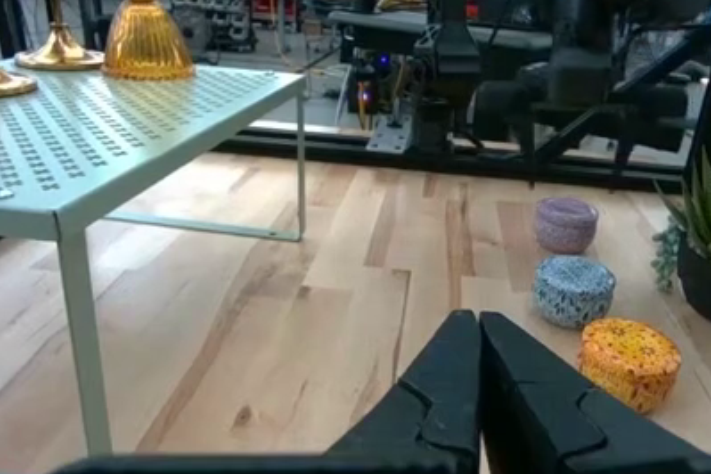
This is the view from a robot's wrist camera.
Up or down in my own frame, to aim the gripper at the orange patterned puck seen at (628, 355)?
down

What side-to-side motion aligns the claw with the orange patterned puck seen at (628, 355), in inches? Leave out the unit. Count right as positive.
4.6

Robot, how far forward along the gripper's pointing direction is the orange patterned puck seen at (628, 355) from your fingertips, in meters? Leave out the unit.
0.218

